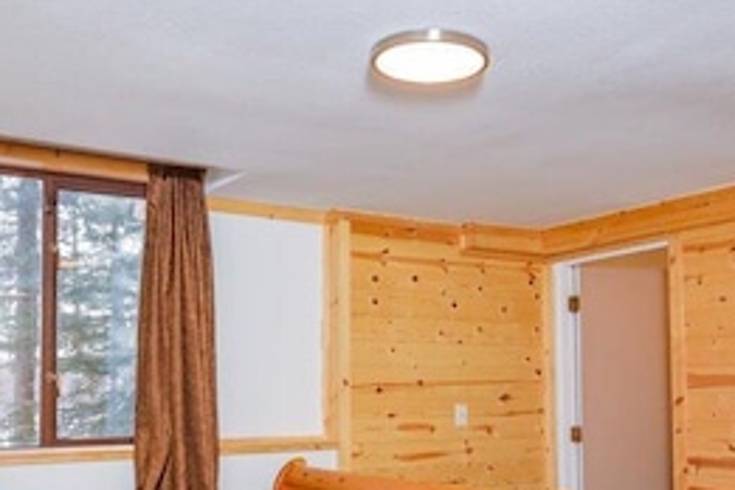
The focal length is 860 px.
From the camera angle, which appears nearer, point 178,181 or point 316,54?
point 316,54

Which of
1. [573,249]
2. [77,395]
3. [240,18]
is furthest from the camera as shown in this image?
[573,249]

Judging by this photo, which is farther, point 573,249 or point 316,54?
point 573,249

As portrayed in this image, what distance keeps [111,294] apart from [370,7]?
7.07 ft

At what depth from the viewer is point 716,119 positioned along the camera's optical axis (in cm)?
301

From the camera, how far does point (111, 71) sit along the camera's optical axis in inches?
102

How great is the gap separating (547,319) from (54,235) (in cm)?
288

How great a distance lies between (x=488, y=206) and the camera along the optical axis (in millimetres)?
4482

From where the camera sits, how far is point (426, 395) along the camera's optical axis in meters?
4.65

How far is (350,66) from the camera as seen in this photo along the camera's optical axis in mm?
2535

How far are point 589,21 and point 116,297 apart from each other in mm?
2432

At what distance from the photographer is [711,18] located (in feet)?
7.22

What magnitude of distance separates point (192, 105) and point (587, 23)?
4.33 ft

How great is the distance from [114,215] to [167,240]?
284mm

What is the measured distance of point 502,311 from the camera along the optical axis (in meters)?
5.03

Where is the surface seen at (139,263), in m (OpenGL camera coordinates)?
(-1.03, -0.09, -3.87)

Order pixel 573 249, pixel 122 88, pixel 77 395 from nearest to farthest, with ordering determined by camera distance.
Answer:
1. pixel 122 88
2. pixel 77 395
3. pixel 573 249

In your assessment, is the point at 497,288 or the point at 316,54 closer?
the point at 316,54

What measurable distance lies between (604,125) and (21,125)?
6.79ft

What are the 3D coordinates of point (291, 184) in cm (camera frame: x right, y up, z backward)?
(-35, 26, -397)

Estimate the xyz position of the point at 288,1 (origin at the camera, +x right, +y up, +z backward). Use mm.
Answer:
(-187, 568, -2114)

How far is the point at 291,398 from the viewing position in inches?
168

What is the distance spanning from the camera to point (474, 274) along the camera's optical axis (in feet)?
16.3
